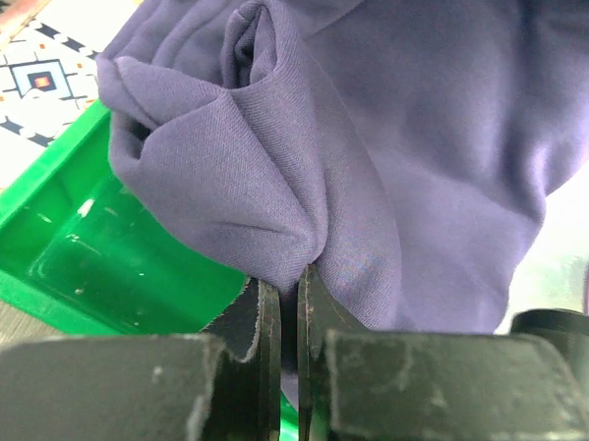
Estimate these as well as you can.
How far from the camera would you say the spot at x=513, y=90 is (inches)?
Approximately 8.0 inches.
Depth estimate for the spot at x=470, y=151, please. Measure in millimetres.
Maybe 215 millimetres.
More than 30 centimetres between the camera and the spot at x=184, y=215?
no
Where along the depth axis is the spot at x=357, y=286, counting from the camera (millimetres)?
I'd estimate 141 millimetres.
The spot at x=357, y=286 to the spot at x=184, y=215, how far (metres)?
My estimate is 0.066 metres.
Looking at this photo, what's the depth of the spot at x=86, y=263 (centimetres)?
The spot at x=86, y=263 sits about 23.9 centimetres away.
